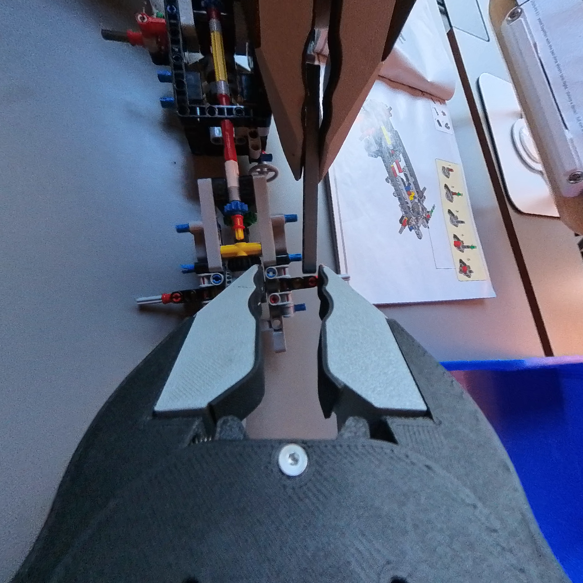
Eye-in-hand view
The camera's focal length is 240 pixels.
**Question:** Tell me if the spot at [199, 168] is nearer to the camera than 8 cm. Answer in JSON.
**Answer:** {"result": false}

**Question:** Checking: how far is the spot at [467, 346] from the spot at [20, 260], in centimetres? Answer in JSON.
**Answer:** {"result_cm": 36.3}

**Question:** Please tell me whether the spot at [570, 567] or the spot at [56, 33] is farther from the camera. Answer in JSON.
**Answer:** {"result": "spot at [570, 567]"}

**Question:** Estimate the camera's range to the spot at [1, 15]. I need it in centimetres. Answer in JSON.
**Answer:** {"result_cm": 15.8}

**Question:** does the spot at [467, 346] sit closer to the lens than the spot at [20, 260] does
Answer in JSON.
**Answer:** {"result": false}

